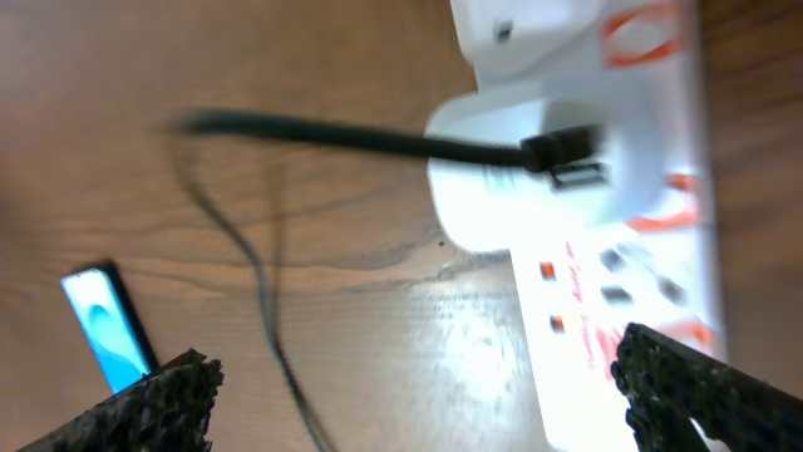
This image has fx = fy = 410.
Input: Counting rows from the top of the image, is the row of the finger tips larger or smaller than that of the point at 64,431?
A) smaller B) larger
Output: A)
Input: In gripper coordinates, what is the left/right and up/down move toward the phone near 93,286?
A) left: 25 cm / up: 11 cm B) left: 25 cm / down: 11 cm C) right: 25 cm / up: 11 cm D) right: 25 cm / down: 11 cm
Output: B)
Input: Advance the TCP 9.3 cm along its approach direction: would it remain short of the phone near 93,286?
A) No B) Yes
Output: B)
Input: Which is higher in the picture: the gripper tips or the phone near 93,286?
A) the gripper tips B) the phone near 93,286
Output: B)
